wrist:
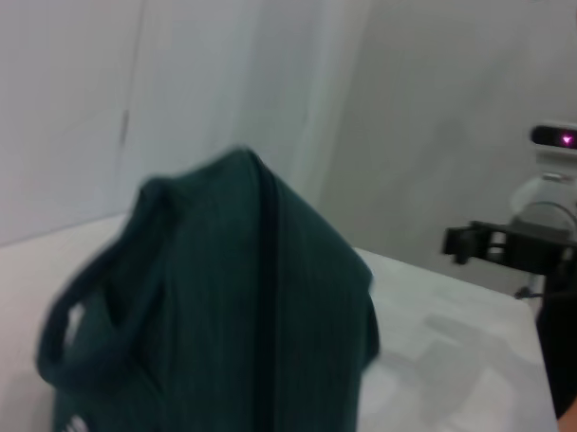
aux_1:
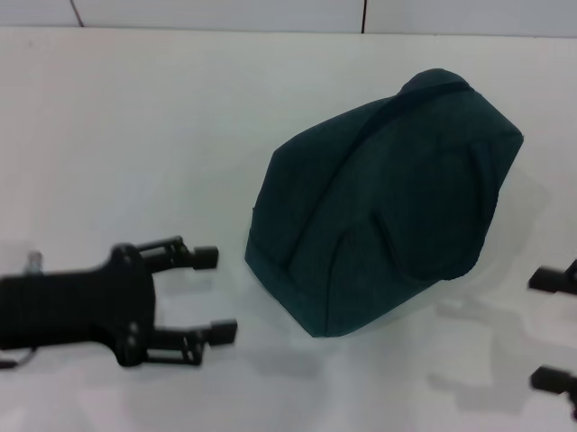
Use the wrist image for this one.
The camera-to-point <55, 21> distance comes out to 0.584 m.
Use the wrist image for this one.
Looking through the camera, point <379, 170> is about 1.775 m away.
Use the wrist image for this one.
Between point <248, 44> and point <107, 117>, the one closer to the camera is point <107, 117>.
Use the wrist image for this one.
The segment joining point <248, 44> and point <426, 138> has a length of 0.883 m.
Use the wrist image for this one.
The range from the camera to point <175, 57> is 0.807 m.
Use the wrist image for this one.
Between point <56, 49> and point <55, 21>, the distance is 0.028 m.
